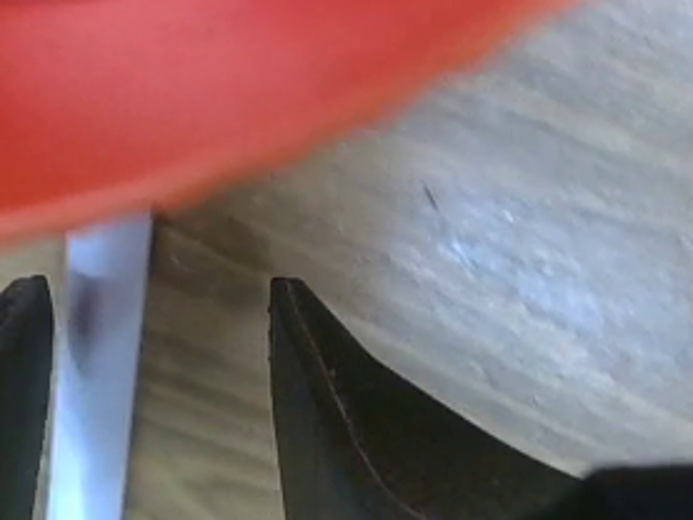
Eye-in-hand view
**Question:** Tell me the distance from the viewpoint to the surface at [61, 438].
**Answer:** Around 16.6 cm.

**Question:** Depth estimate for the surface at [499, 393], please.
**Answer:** The surface at [499, 393] sits about 17.4 cm away.

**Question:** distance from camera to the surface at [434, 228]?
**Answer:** Maybe 16.0 cm.

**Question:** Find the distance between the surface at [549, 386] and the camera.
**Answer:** It's roughly 17.3 cm from the lens.

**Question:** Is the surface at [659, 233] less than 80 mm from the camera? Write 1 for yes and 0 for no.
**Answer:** 0

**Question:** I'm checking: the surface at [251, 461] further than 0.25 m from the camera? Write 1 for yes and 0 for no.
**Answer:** 0

